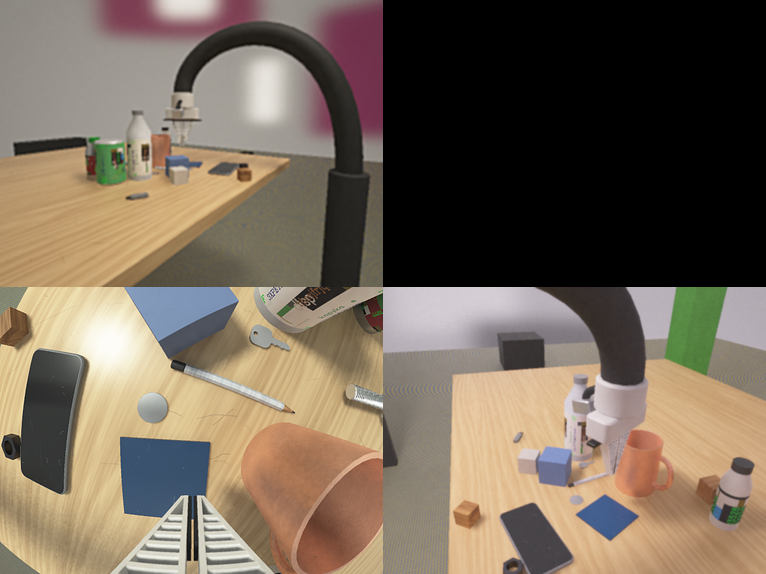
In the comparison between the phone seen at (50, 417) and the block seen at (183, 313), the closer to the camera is the block.
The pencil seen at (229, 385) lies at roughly 15.3 cm from the camera.
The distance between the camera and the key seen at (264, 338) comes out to 15.0 cm.
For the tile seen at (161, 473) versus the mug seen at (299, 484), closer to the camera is the mug.
